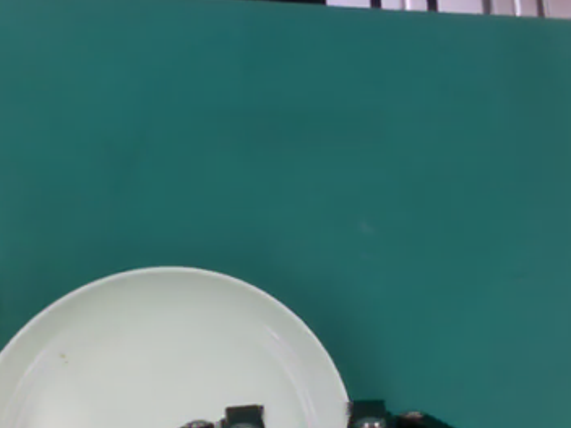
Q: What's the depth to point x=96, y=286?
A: 41.3 cm
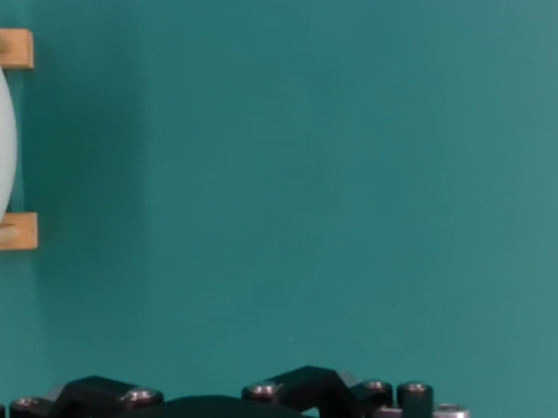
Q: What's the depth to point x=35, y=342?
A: 43.1 cm
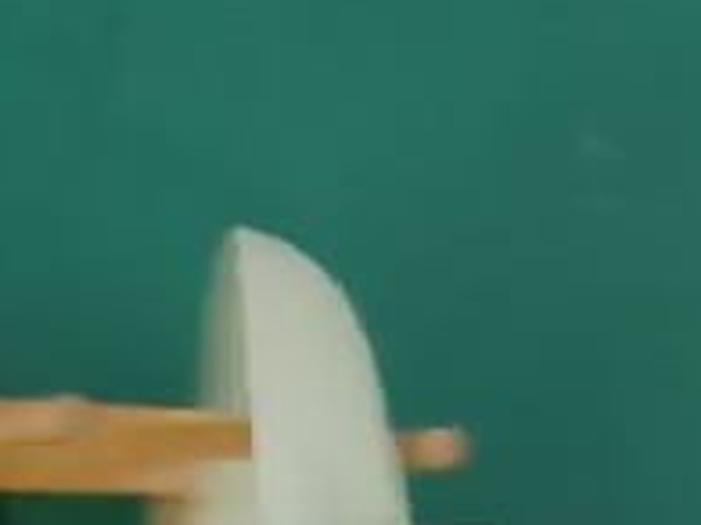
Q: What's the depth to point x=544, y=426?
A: 47.1 cm
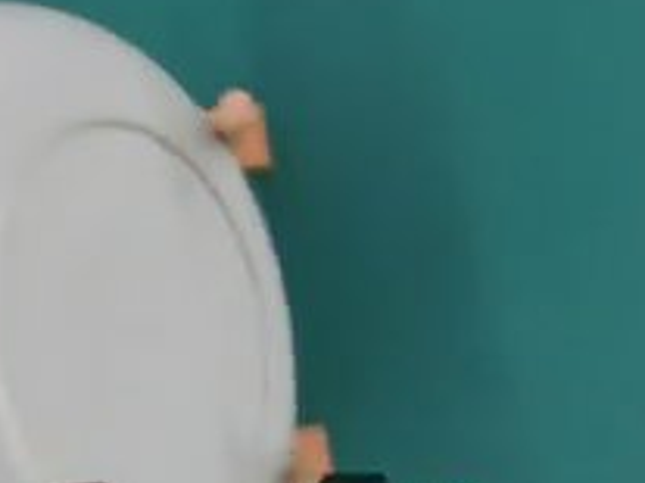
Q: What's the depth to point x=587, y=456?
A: 49.2 cm
